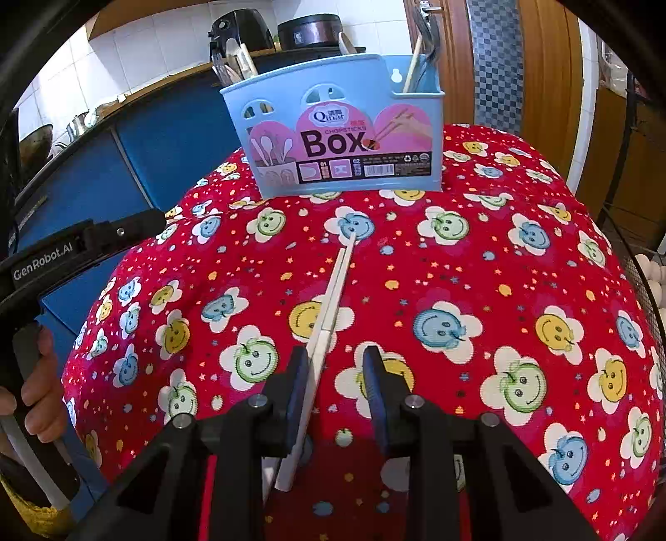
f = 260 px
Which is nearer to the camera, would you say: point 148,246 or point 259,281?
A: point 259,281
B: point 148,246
A: point 259,281
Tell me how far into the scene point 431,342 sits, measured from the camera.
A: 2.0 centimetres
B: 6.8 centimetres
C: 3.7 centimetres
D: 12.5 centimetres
D: 12.5 centimetres
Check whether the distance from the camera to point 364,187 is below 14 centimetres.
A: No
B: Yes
A: No
